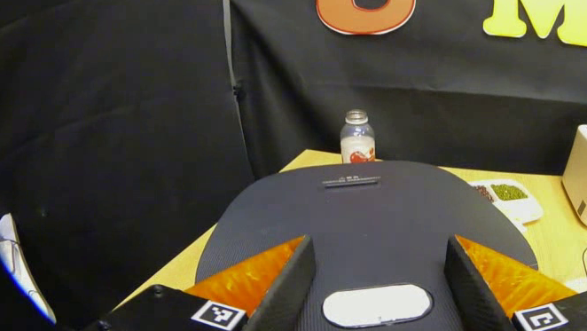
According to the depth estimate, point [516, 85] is 0.465 meters from the camera.
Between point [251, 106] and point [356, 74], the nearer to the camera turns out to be point [356, 74].
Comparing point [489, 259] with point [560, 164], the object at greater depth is point [560, 164].
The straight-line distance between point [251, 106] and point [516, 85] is 0.725 meters.
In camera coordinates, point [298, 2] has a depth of 0.618 meters.
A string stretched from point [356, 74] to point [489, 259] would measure 0.616 meters.
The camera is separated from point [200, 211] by 0.853 meters.
